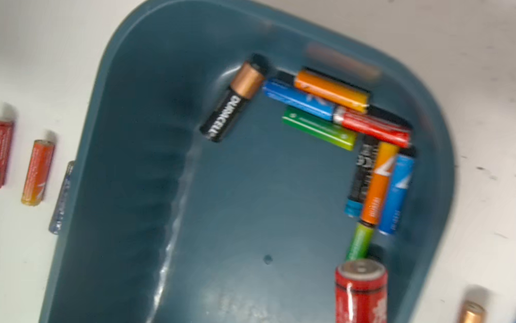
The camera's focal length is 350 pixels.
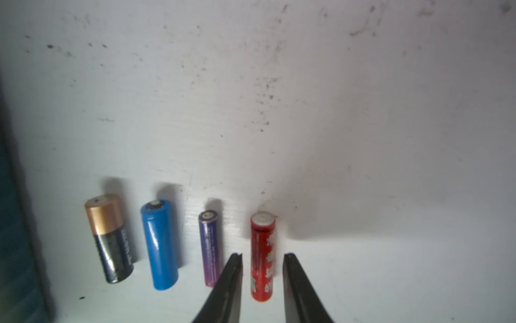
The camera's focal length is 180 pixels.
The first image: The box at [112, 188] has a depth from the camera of 20.0 cm.
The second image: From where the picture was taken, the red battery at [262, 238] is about 9.2 cm away.
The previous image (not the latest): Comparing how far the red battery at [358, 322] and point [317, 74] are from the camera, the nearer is the red battery at [358, 322].
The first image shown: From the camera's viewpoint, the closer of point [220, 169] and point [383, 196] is point [383, 196].
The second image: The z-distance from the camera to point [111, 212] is 9.6 cm.
